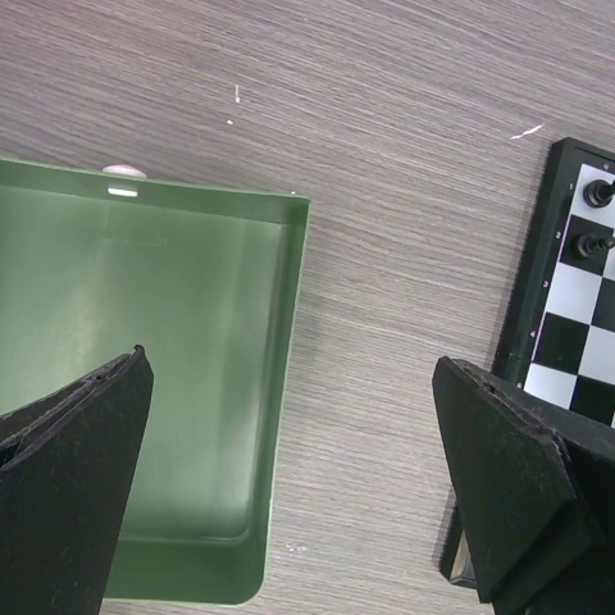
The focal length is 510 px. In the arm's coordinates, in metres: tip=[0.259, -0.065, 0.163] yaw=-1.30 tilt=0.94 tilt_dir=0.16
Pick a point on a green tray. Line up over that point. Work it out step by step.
Green tray: pixel (36, 269)
Going straight down, the gripper lands at: (257, 354)
Offset right in the image ≈ -0.123 m
Offset up in the image ≈ 0.048 m
Image right, in the arm's axes = (cos(yaw), sin(yaw)) = (cos(-1.30), sin(-1.30)) = (0.267, -0.964)
Image up, in the arm's axes = (-sin(yaw), cos(yaw)) = (0.964, 0.267)
Move = offset right × image right + offset up × image up = -0.123 × (0.267, -0.964) + 0.048 × (0.964, 0.267) = (0.013, 0.131) m
Goal = tip + move = (0.259, -0.065) + (0.013, 0.131) = (0.272, 0.066) m
Distance to move = √(0.013² + 0.131²) = 0.132 m
Lined up to begin with (within 0.02 m)? 0.132 ≥ 0.02, so no
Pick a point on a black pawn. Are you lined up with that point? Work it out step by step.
Black pawn: pixel (600, 192)
Going straight down, the gripper lands at: (257, 354)
Offset right in the image ≈ 0.209 m
Offset up in the image ≈ 0.100 m
Image right, in the arm's axes = (cos(yaw), sin(yaw)) = (cos(-1.30), sin(-1.30)) = (0.267, -0.964)
Image up, in the arm's axes = (-sin(yaw), cos(yaw)) = (0.964, 0.267)
Move = offset right × image right + offset up × image up = 0.209 × (0.267, -0.964) + 0.100 × (0.964, 0.267) = (0.152, -0.175) m
Goal = tip + move = (0.259, -0.065) + (0.152, -0.175) = (0.411, -0.240) m
Distance to move = √(0.152² + (-0.175)²) = 0.232 m
Lined up (within 0.02 m)? 0.232 ≥ 0.02, so no
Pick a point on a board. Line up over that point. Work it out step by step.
Board: pixel (610, 346)
Going straight down, the gripper lands at: (257, 354)
Offset right in the image ≈ 0.219 m
Offset up in the image ≈ 0.005 m
Image right, in the arm's axes = (cos(yaw), sin(yaw)) = (cos(-1.30), sin(-1.30)) = (0.267, -0.964)
Image up, in the arm's axes = (-sin(yaw), cos(yaw)) = (0.964, 0.267)
Move = offset right × image right + offset up × image up = 0.219 × (0.267, -0.964) + 0.005 × (0.964, 0.267) = (0.063, -0.210) m
Goal = tip + move = (0.259, -0.065) + (0.063, -0.210) = (0.322, -0.275) m
Distance to move = √(0.063² + (-0.210)²) = 0.219 m
Lined up to begin with (within 0.02 m)? 0.219 ≥ 0.02, so no
